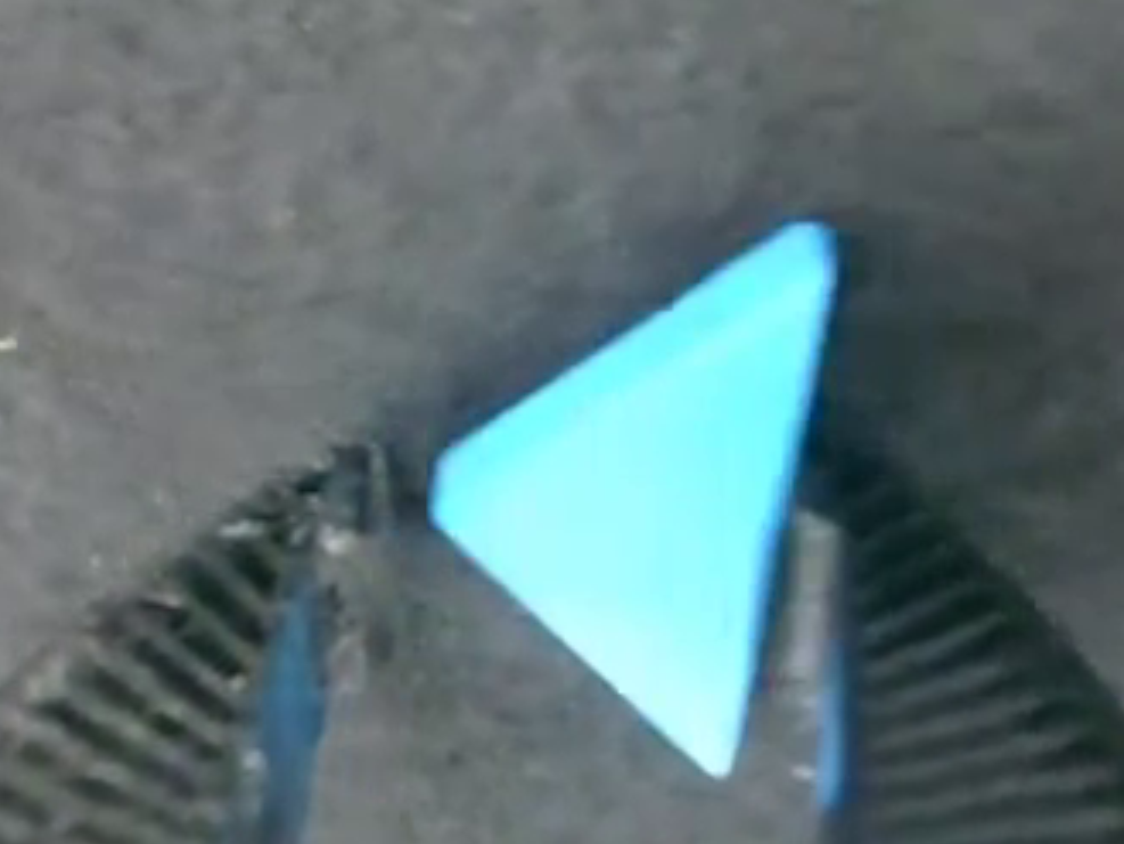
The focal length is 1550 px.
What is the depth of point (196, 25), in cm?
9.6
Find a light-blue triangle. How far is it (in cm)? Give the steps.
Position in the image: (620, 500)
Edges: (466, 437), (787, 503)
Apparent span = sqrt((787 - 466)**2 + (503 - 437)**2) = 328 px
Real span ~ 2.3 cm
Distance from the camera = focal length * real span / apparent span = 1550 * 2.3 / 328 = 10.9 cm
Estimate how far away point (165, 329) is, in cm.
11.0
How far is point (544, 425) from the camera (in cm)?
10.8
